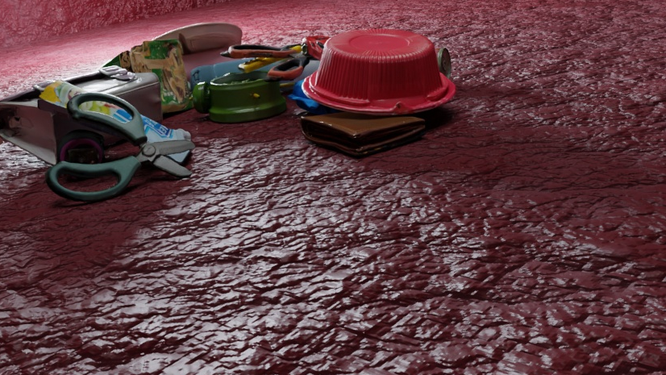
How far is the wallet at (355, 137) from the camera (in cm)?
87.0
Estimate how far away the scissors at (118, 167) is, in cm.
83.8
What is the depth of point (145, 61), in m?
1.15
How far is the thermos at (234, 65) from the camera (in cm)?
123.2
